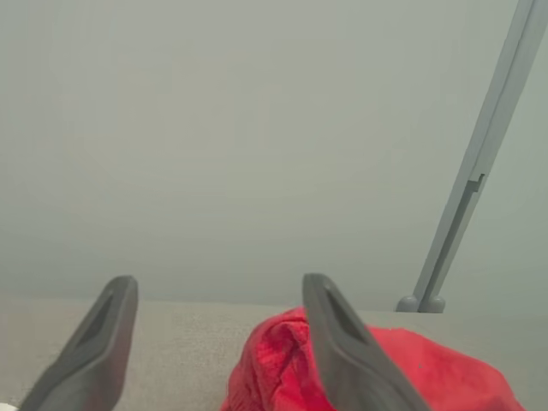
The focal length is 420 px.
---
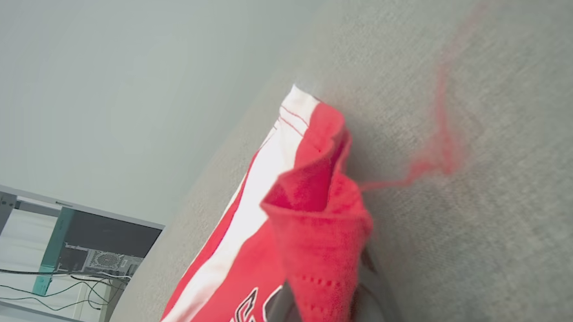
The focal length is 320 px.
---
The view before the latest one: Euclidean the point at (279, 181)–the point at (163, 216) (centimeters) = 20.2
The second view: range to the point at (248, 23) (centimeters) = 56.1
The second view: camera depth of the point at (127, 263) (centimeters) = 142.8
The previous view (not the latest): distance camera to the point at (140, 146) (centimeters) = 64.0
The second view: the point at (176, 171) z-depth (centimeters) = 78.6
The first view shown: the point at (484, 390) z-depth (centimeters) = 20.5
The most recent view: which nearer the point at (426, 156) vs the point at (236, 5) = point at (426, 156)
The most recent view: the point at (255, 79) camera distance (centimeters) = 63.0
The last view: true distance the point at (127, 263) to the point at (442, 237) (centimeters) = 158.2
